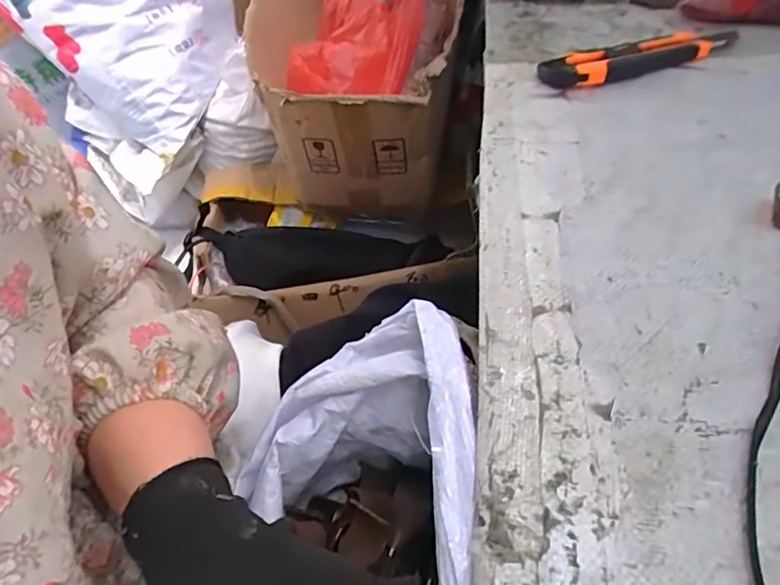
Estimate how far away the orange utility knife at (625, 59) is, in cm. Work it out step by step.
Edges: (536, 76), (736, 40)
Real size across the line of sight ≈ 16.6 cm
Size in the image = √((736 − 536)² + (76 − 40)²) = 203 px
Focal length ≈ 540 px
Depth = focal length × real size ÷ size in the image = 540 × 16.6 ÷ 203 = 44.2 cm
